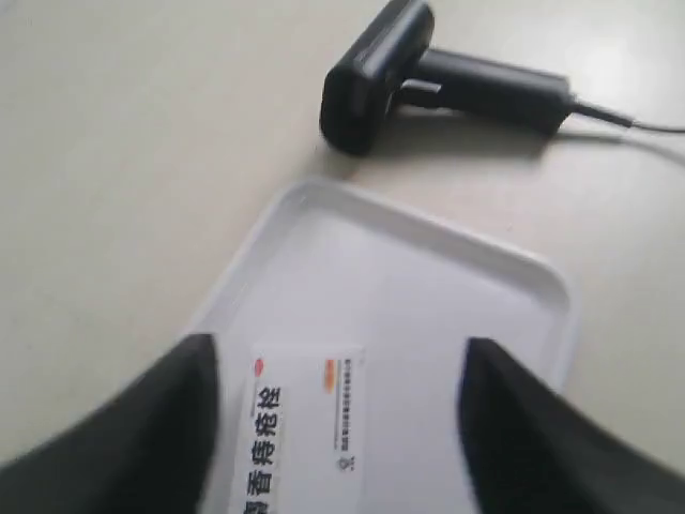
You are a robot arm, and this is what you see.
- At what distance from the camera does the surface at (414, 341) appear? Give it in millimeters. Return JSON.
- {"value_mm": 291}
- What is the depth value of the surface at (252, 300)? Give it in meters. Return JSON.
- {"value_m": 0.306}
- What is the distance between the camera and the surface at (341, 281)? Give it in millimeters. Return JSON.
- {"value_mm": 311}
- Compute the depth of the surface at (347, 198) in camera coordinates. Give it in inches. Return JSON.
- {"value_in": 13.4}
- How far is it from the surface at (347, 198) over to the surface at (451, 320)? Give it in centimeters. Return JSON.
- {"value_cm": 10.2}
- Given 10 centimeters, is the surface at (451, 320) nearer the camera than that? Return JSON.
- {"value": false}
